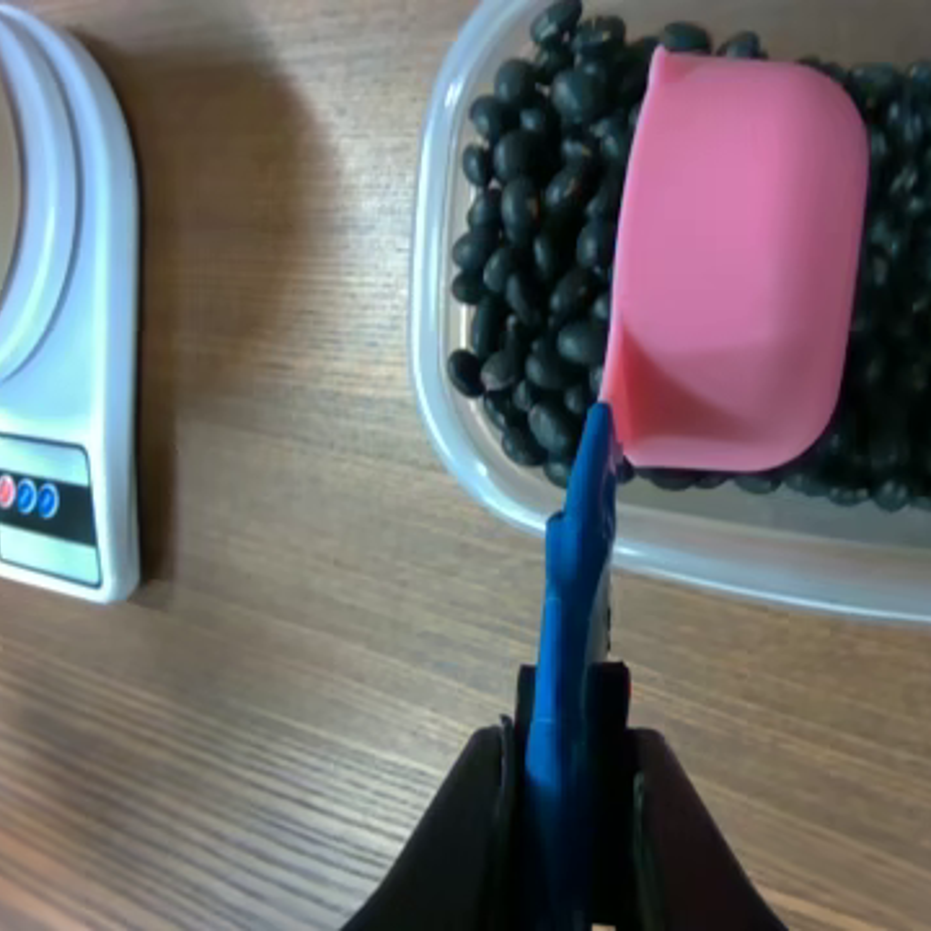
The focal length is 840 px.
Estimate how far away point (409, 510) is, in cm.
26.9
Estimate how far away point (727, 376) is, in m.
0.13
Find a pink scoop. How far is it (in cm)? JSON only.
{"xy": [740, 234], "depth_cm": 12.9}
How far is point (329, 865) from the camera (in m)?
0.29
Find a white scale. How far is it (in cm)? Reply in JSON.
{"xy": [3, 430], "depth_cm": 32.4}
